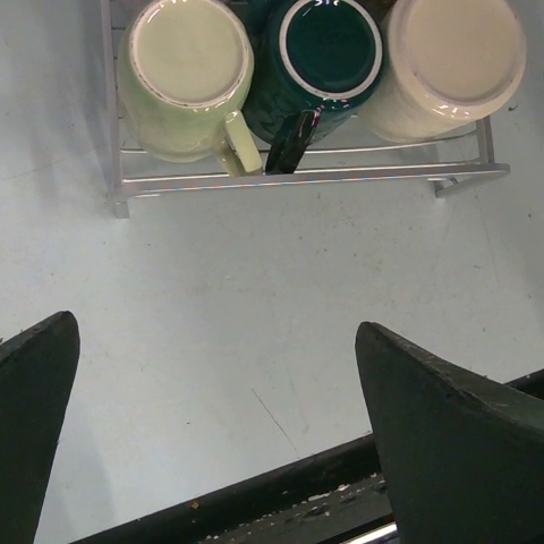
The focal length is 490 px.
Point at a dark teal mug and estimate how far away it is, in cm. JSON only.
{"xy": [317, 44], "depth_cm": 30.7}
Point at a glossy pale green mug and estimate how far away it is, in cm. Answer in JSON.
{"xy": [185, 65], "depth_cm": 28.9}
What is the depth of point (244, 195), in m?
0.43
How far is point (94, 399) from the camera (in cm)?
40.4
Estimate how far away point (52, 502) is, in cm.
39.7
